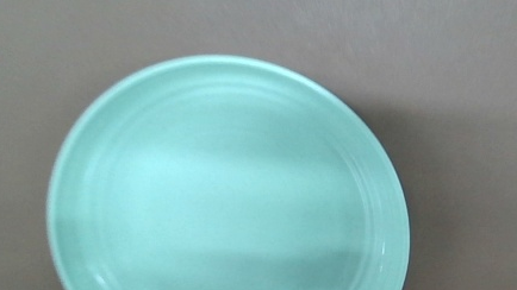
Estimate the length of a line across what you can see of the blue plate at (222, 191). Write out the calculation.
Physical span ~ 19.3 cm
Opposite edges: (48, 221), (405, 208)
Apparent span = sqrt((405 - 48)**2 + (221 - 208)**2) = 357 px
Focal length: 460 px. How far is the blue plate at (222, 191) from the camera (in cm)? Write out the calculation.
Distance from the camera = focal length * physical span / apparent span = 460 * 19.3 / 357 = 24.9 cm
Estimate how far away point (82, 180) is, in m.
0.253
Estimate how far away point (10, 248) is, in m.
0.289
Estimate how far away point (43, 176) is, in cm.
27.4
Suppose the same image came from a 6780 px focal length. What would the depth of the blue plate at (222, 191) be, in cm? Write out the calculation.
Distance from the camera = focal length * physical span / apparent span = 6780 * 19.3 / 357 = 366.5 cm
